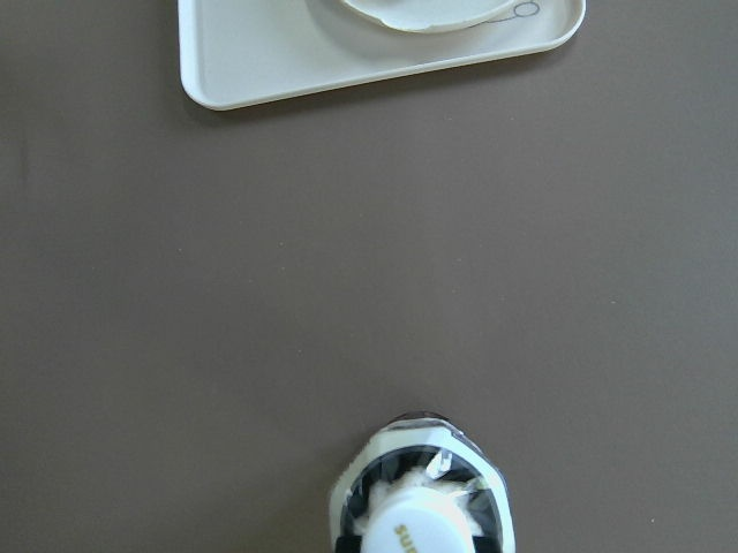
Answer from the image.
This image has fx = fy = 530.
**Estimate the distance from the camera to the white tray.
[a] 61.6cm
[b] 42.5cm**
b

